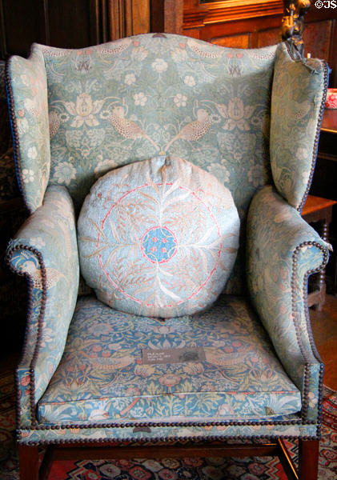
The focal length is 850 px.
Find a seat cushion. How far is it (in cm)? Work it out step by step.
Pixel: (172, 386)
Opposite edges: (54, 374), (282, 369)
Apparent span = sqrt((282 - 54)^2 + (374 - 369)^2) = 228 px
Physical span ≈ 52.4 cm
Distance = focal length * physical span / apparent span = 850 * 52.4 / 228 = 195.4 cm
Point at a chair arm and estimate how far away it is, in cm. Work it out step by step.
Pixel: (45, 291)
Opposite edges: (33, 421), (57, 186)
Apparent span = sqrt((57 - 33)^2 + (421 - 186)^2) = 236 px
Physical span ≈ 54.4 cm
Distance = focal length * physical span / apparent span = 850 * 54.4 / 236 = 195.9 cm
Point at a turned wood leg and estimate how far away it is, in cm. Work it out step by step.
Pixel: (322, 272)
Opposite edges: (319, 310), (326, 221)
Apparent span = sqrt((326 - 319)^2 + (310 - 221)^2) = 89 px
Physical span ≈ 31.3 cm
Distance = focal length * physical span / apparent span = 850 * 31.3 / 89 = 298.9 cm
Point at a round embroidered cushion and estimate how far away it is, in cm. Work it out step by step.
Pixel: (158, 238)
Opposite edges: (81, 268), (234, 207)
Apparent span = sqrt((234 - 81)^2 + (268 - 207)^2) = 165 px
Physical span ≈ 42.5 cm
Distance = focal length * physical span / apparent span = 850 * 42.5 / 165 = 218.9 cm
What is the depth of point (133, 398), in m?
1.906
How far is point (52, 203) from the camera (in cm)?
219.2
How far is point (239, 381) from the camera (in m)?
1.935
